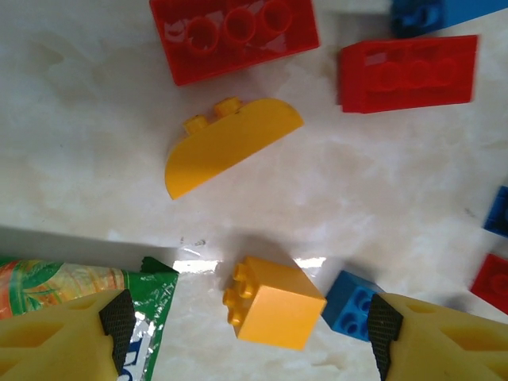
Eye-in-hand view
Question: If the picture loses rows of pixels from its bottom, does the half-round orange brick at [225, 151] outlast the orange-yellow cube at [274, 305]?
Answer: yes

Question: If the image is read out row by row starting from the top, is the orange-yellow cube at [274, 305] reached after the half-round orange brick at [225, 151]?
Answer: yes

